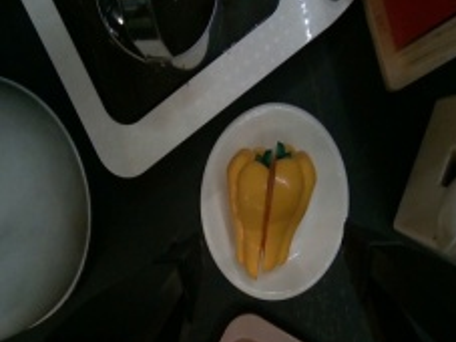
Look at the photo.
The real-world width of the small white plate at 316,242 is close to 10.0 centimetres.
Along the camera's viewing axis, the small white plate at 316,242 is 22.2 centimetres out.
